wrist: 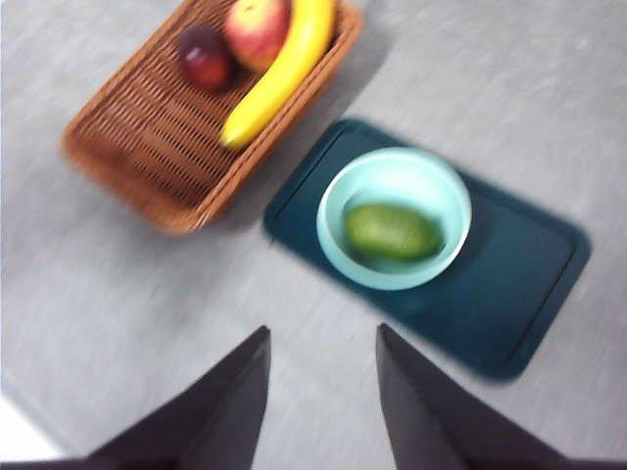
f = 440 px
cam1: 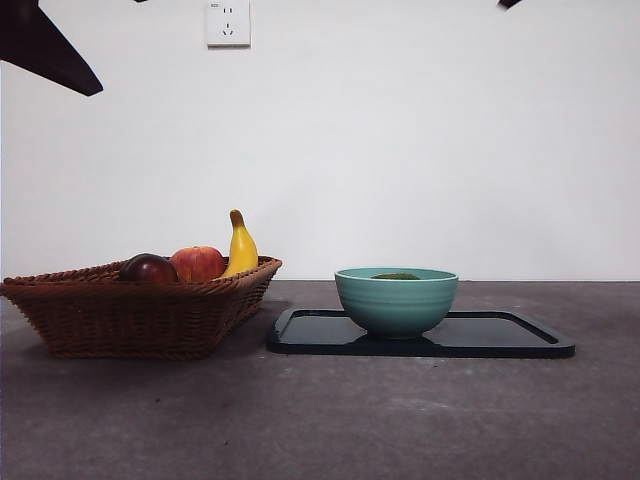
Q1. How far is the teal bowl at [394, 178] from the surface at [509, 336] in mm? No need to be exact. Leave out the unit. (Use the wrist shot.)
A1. 163

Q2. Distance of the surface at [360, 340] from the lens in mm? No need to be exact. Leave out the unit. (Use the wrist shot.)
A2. 385

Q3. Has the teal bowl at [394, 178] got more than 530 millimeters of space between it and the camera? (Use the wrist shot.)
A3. No.

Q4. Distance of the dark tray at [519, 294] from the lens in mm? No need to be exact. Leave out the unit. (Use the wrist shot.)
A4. 376

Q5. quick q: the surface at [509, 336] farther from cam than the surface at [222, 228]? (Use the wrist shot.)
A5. No.

